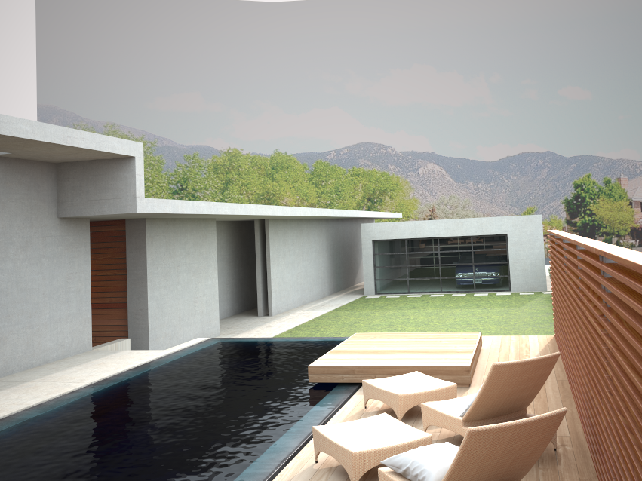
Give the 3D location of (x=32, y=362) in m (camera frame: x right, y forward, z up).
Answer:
(-4.49, 10.81, -1.88)

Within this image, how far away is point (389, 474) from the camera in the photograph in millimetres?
4576

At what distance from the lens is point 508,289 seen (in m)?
24.6

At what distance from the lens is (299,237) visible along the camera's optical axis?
23472mm

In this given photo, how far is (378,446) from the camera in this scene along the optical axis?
5.18 meters

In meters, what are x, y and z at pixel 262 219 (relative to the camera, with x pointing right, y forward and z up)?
(-1.80, 20.80, 0.68)

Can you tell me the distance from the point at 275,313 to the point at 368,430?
15.5 metres

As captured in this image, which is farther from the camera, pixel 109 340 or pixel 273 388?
pixel 109 340

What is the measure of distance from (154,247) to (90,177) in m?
3.36

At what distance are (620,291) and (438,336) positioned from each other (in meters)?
7.08

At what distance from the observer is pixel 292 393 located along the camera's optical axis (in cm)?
819

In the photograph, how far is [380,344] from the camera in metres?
9.72

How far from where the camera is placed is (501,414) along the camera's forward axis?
19.1ft

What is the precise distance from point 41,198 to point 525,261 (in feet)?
59.0

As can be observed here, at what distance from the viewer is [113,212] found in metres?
11.1

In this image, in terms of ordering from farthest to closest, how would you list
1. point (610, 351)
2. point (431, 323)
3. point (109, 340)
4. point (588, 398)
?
point (431, 323)
point (109, 340)
point (588, 398)
point (610, 351)

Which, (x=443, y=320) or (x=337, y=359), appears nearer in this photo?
(x=337, y=359)

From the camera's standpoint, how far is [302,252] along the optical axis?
938 inches

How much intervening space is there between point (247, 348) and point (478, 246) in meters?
15.3

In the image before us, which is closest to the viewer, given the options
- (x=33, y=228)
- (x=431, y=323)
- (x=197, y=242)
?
(x=33, y=228)

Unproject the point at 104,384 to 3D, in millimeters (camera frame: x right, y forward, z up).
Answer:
(-2906, 9314, -1927)

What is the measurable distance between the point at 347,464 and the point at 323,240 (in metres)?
21.2
